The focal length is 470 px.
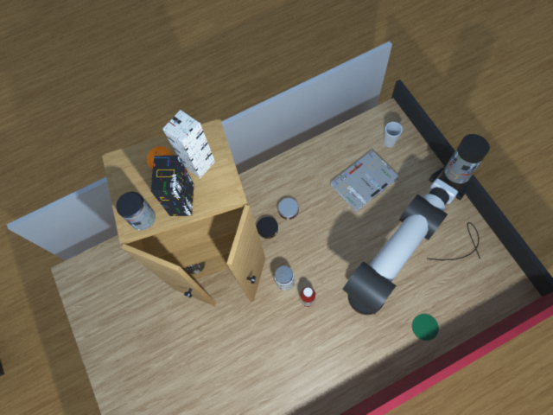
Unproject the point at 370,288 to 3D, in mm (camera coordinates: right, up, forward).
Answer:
(259, -223, 1304)

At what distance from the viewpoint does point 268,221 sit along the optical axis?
187.8 cm

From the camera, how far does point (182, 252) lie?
5.507 feet

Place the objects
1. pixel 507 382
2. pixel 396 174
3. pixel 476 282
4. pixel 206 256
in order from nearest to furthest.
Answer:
pixel 206 256
pixel 476 282
pixel 396 174
pixel 507 382

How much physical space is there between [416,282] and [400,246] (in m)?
0.451

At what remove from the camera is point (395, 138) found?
75.77 inches

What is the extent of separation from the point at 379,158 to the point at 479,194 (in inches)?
16.09

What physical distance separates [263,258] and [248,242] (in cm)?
37.2

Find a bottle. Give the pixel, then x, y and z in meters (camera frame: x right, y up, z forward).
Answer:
(465, 161), at (0.605, 0.148, 1.515)

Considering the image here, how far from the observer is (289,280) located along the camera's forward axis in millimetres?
1700

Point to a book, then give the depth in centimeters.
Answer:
(364, 181), 192.7 centimeters

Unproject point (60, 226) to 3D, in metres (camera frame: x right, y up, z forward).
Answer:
(-0.859, -0.074, 1.877)

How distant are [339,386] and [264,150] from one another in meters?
1.057

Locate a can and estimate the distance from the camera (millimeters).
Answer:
(267, 227), 1869 millimeters

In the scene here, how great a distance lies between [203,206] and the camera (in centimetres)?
133.6

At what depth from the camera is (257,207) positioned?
6.370 feet

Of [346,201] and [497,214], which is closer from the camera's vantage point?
[497,214]

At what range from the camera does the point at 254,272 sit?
1.669m

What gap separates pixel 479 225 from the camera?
1859mm

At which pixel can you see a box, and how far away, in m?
(189,143), 1.202 m

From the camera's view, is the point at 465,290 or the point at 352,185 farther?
the point at 352,185
